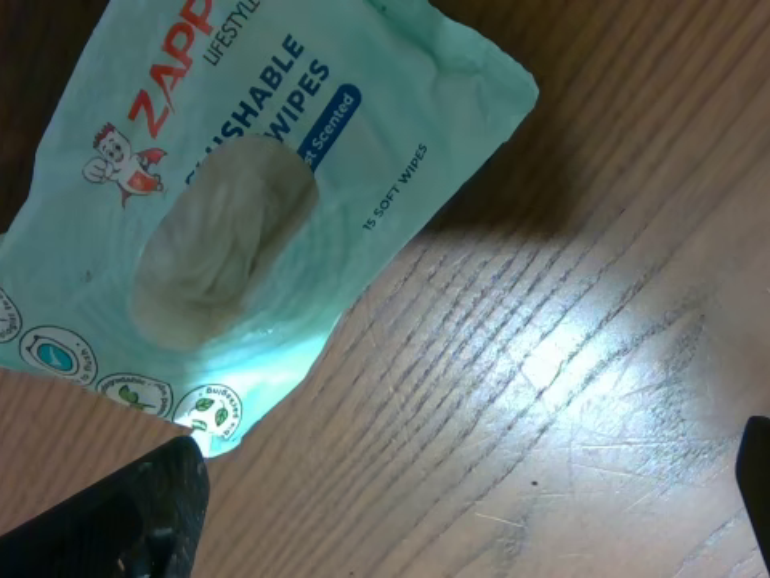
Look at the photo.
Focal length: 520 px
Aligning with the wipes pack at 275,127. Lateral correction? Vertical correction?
left: 34mm, up: 58mm

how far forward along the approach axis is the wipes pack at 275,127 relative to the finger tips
27mm

